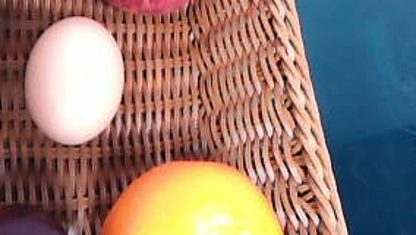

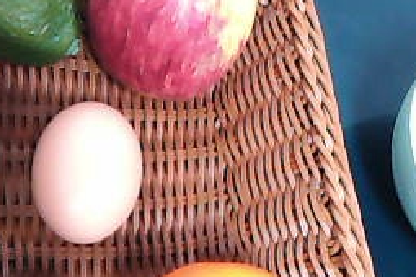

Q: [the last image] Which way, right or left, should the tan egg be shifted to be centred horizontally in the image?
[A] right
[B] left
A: [A] right
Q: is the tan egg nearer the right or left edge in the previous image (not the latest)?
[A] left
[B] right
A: [A] left
